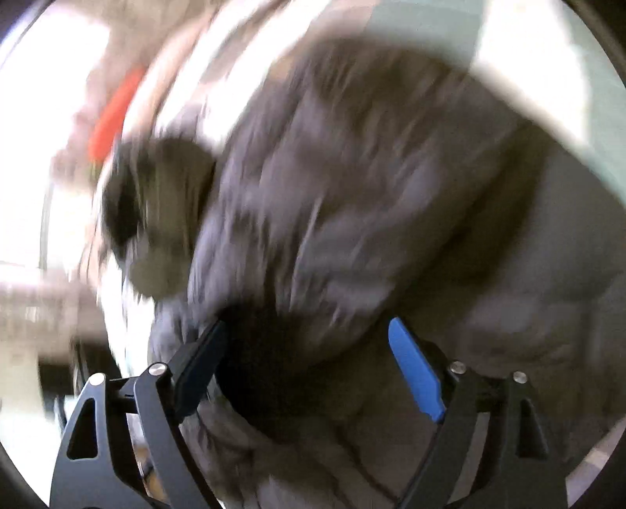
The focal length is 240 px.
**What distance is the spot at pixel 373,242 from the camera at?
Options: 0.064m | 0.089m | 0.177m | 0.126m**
0.126m

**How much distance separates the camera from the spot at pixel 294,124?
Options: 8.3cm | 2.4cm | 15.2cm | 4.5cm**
15.2cm

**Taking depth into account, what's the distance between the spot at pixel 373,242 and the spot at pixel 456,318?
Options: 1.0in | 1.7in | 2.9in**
2.9in

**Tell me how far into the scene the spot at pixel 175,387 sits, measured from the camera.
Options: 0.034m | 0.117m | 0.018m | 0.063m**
0.063m

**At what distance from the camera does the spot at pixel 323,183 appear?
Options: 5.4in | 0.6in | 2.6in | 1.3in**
5.4in

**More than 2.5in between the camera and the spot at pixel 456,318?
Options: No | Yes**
Yes

